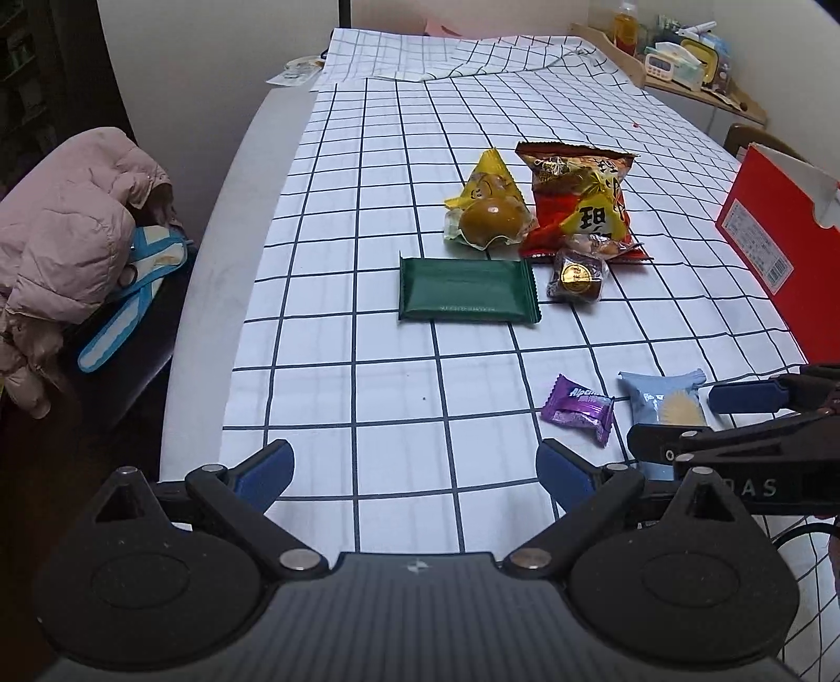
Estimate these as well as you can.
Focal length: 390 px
Operator: To get to the small purple packet at (576, 406), does the green packet at (465, 289) need to travel up or down in the frame?
Robot: Down.
Operator: Horizontal centring check: should the small purple packet at (576, 406) move left or right, with the camera held still?
Robot: Left.
